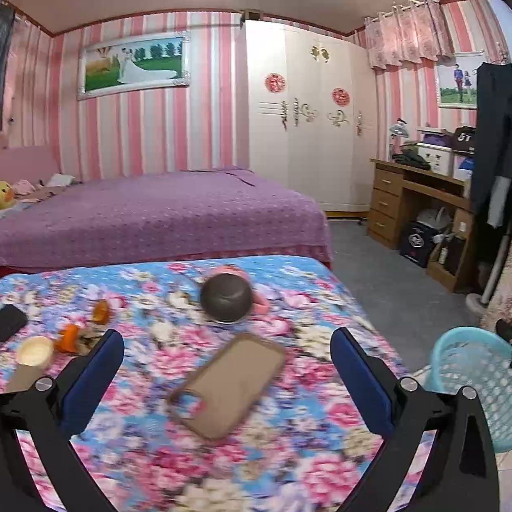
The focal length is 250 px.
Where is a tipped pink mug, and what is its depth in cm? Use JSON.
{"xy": [228, 297], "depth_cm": 36.6}
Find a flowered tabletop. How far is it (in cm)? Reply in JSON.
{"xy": [185, 472], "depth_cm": 16.1}
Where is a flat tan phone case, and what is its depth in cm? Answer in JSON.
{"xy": [230, 385], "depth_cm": 25.2}
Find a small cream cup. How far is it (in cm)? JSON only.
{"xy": [35, 351], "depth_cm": 26.6}
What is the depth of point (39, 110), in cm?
195.0
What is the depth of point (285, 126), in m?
2.156
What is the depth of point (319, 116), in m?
2.151
